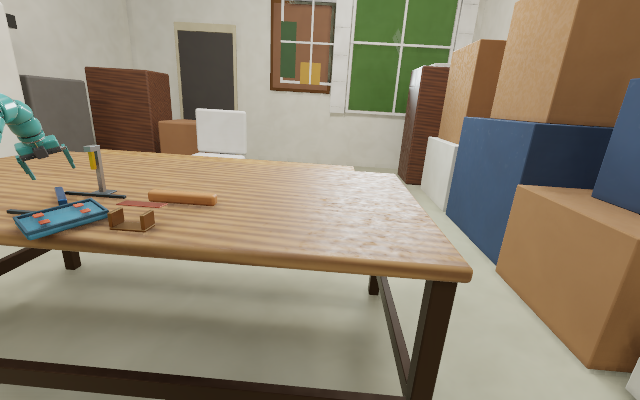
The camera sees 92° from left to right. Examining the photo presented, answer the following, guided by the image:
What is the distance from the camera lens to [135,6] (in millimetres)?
5970

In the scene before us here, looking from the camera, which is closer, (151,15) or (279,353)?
(279,353)

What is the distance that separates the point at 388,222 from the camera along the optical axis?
1119 mm

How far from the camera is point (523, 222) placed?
87.66 inches

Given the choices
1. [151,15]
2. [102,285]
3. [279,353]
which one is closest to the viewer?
[279,353]

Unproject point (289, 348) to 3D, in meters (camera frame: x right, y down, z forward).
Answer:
(-0.162, 0.788, 1.631)

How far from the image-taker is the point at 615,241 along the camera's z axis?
4.929 feet

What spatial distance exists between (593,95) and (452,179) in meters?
1.565

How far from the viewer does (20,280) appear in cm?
206.2

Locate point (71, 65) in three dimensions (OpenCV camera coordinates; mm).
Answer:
(-3930, -2127, 4858)

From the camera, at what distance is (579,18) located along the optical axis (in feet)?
7.254

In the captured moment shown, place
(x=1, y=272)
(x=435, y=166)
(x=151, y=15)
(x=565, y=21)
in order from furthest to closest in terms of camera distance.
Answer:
(x=151, y=15) → (x=435, y=166) → (x=565, y=21) → (x=1, y=272)

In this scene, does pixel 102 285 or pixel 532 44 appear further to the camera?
pixel 532 44

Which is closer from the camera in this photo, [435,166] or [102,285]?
[102,285]

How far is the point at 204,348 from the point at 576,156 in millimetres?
2840

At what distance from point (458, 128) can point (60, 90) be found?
4697 mm

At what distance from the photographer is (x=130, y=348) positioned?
1.570m

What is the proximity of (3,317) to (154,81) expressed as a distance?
3.618m

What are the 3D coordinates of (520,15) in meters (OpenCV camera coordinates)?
(1.889, -1.738, 2.894)

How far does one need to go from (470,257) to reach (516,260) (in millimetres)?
517

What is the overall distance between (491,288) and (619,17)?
214.8 cm

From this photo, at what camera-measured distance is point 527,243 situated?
2165 mm

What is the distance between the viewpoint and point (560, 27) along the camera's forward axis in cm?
234.8
